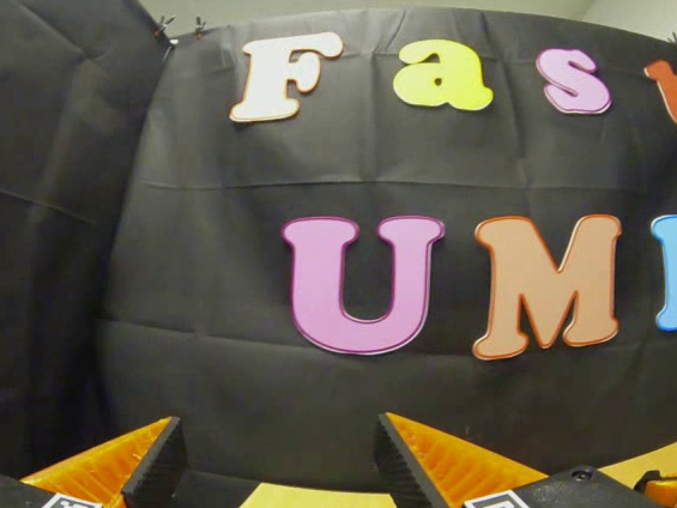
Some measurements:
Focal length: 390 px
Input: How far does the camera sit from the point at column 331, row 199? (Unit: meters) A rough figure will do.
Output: 0.76
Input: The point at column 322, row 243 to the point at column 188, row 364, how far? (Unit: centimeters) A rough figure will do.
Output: 39
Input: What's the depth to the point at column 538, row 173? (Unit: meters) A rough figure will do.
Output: 0.69
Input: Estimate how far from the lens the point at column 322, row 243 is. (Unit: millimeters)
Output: 744
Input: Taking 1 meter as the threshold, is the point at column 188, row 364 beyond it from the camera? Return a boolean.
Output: False
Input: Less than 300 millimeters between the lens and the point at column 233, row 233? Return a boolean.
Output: False
